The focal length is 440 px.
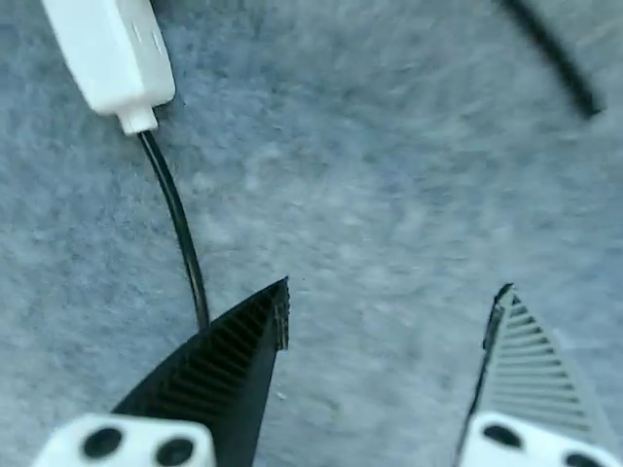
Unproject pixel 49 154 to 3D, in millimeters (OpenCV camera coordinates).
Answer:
(-98, -30, 165)

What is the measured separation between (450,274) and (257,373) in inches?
3.40

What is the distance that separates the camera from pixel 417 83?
142 mm

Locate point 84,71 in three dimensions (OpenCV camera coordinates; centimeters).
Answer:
(-6.5, -4.7, 12.6)

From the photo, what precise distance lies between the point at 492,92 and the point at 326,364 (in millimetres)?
114

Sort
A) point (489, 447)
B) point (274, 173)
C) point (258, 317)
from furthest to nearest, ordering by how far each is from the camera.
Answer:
point (274, 173) > point (258, 317) > point (489, 447)

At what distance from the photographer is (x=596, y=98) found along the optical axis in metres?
0.137

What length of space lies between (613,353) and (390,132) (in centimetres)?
11.6

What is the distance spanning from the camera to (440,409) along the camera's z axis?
17.5cm

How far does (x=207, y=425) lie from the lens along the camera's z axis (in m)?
0.081

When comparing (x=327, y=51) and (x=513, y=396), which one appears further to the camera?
(x=327, y=51)

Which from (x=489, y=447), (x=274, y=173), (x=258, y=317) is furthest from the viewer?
(x=274, y=173)

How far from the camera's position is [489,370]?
9.7 centimetres

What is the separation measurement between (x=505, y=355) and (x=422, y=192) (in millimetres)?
66

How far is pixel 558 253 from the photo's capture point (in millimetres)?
152

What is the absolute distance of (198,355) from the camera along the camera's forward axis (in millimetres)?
98

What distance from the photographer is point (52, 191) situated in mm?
169

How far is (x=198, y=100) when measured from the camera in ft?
0.496

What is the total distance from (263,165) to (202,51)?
0.042m

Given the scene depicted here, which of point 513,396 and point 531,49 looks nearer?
point 513,396

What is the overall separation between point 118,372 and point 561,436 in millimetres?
168

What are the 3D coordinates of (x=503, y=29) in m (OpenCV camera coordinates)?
(0.059, -0.063, 0.135)

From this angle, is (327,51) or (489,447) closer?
(489,447)
